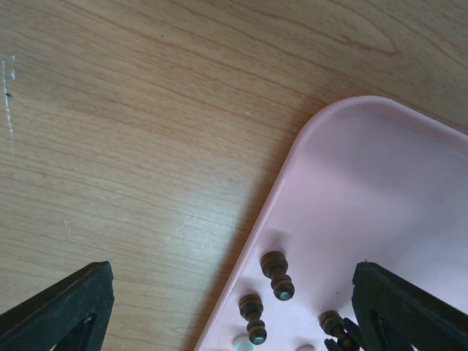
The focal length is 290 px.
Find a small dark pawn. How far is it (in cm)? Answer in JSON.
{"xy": [273, 263], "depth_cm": 16.4}
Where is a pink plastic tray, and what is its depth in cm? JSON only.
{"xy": [371, 186], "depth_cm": 16.2}
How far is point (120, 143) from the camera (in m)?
0.138
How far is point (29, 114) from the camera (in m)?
0.128
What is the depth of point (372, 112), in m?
0.141
